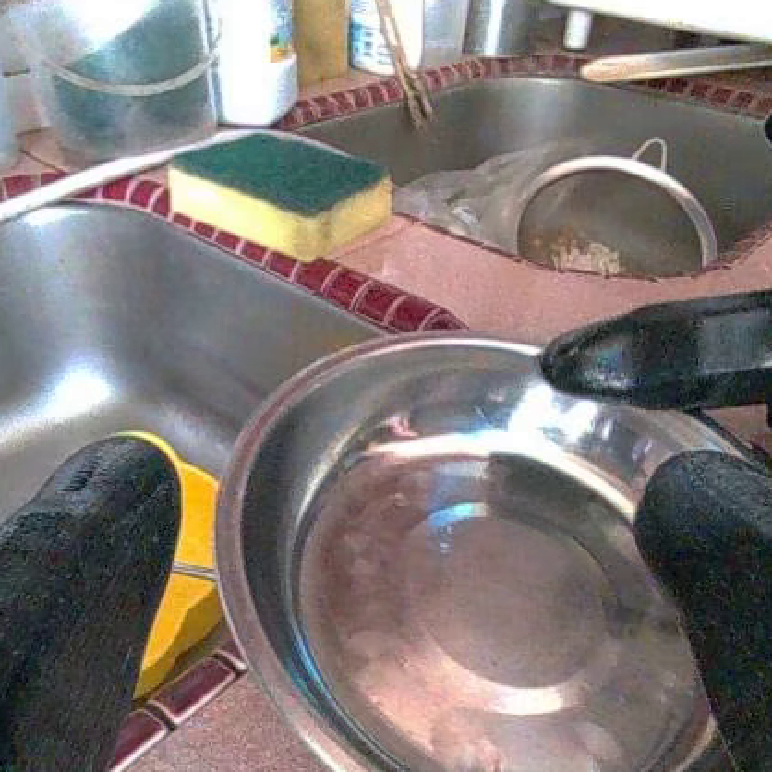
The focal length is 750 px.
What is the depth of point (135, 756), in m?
0.162
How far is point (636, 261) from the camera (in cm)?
65.5
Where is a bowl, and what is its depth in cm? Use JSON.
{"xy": [447, 608], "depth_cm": 19.3}
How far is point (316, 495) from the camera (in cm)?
20.2
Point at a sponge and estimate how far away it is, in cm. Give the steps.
Location: (290, 196)
Endpoints: (173, 162), (380, 224)
Span in pixels = √((380 - 173)² + (224 - 162)²) = 216 px
True span ≈ 10.8 cm
Depth = focal length · true span / span in pixels = 750 · 10.8 / 216 = 37.5 cm
